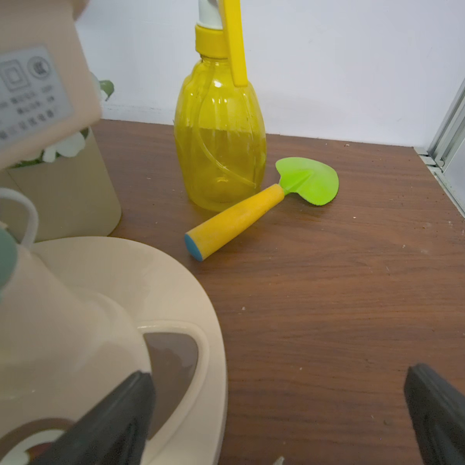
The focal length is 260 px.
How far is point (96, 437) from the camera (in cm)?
7.2
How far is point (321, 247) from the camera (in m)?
0.262
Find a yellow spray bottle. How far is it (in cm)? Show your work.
Location: (218, 123)
Endpoints: (176, 110), (256, 98)
Apparent span = √((256 − 176)² + (110 − 98)²) = 81 px
Actual span ≈ 7.0 cm
Distance from the camera = focal length × actual span ÷ apparent span = 260 × 7.0 ÷ 81 = 22.5 cm
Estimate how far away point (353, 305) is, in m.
0.221
